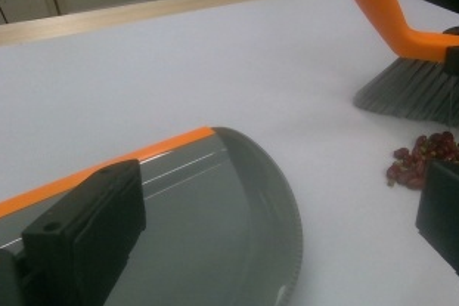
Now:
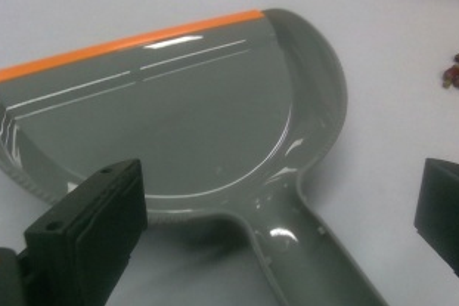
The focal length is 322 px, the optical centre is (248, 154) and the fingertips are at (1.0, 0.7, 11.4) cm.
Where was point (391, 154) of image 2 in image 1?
[353, 268]
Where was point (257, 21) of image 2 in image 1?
[210, 137]
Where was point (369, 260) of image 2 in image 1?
out of view
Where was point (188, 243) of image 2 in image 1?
out of view
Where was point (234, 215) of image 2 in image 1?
out of view
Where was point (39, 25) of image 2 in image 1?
out of view
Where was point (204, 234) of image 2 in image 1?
out of view
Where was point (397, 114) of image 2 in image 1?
[352, 222]
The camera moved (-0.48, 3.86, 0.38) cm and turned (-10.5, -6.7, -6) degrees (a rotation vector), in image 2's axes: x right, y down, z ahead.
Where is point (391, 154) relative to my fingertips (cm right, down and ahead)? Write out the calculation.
Match in image 1: (353, 268)
Lens distortion: small
Corrected for the turn = (353, 268) rotated by (10.5, 6.7, 6) degrees = (380, 220)
Disparity in y = 220 - 154 = 66 px
Pixels from centre = 220 - 154 = 66 px
Depth = (focal length * move down - pixels from centre * move ahead) / disparity = (322 * 3.86 - 66 * 0.38) / 66 = (1242.92 - 25.08) / 66 = 1217.84 / 66 = 18.5 cm
Right of the camera = (x - centre x) * depth / focal length = (391 - 248) * 18.5 / 322 = 8.2 cm
Down from the camera = (y - centre y) * depth / focal length = (154 - 154) * 18.5 / 322 = 0.0 cm
Offset = (right, down, depth) - fingertips = (8.2, 0.0, 18.5) - (1.0, 0.7, 11.4) = (7.2, -0.7, 7.1) cm
Between the fingers? no
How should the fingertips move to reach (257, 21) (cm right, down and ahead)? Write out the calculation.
Match in image 1: (210, 137)
Lens distortion: small
Corrected for the turn = (210, 137) rotated by (10.5, 6.7, 6) degrees = (253, 75)
Disparity in y = 75 - 21 = 54 px
Pixels from centre = 75 - 154 = -79 px
Depth = (focal length * move down - pixels from centre * move ahead) / disparity = (322 * 3.86 - (-79) * 0.38) / 54 = (1242.92 - (-30.02)) / 54 = 1272.94 / 54 = 23.6 cm
Right of the camera = (x - centre x) * depth / focal length = (257 - 248) * 23.6 / 322 = 0.7 cm
Down from the camera = (y - centre y) * depth / focal length = (21 - 154) * 23.6 / 322 = -9.7 cm
Offset = (right, down, depth) - fingertips = (0.7, -9.7, 23.6) - (1.0, 0.7, 11.4) = (-0.3, -10.4, 12.2) cm
Between the fingers? no
